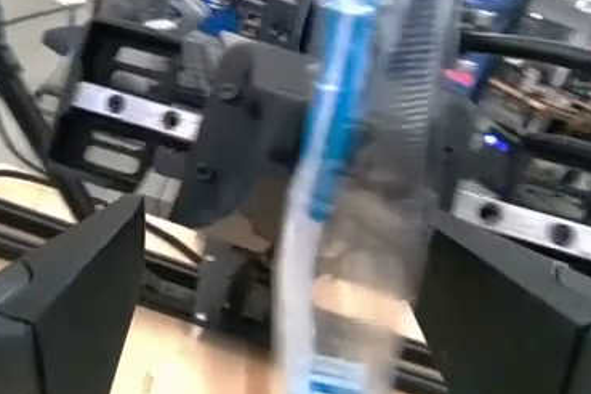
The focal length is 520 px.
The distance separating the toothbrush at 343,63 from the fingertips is 4 centimeters.
